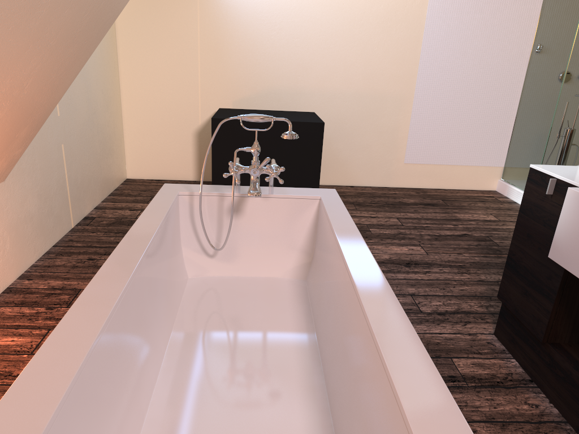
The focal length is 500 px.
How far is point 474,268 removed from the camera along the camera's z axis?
3262 mm

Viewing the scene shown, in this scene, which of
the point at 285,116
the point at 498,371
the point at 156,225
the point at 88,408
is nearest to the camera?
the point at 88,408

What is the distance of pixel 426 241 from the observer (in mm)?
3718

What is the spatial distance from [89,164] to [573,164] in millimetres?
3906

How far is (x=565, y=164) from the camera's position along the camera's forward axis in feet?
13.8

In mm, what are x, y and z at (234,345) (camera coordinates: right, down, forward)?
(-188, 375, 1730)

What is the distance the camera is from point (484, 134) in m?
5.12

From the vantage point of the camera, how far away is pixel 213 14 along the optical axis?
4.60 metres

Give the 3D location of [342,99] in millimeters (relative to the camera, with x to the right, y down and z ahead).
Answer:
(519, -1354, 4920)

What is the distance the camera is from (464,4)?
468 cm

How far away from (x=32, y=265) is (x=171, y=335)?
1.64 meters

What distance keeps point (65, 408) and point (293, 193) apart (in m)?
1.51

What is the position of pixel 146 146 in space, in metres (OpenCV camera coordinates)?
(-1.43, -0.91, 4.98)

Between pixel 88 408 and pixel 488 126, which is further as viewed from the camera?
pixel 488 126

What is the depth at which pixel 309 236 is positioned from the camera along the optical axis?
2268mm

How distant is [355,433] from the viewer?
1224 millimetres

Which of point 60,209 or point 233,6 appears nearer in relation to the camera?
point 60,209

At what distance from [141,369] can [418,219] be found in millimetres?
3218

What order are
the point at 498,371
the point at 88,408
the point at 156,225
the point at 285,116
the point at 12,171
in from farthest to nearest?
the point at 285,116
the point at 12,171
the point at 498,371
the point at 156,225
the point at 88,408

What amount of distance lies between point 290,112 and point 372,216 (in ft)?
3.98

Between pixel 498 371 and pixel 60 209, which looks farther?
pixel 60 209

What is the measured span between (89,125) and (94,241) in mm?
1086

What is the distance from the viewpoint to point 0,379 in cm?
196
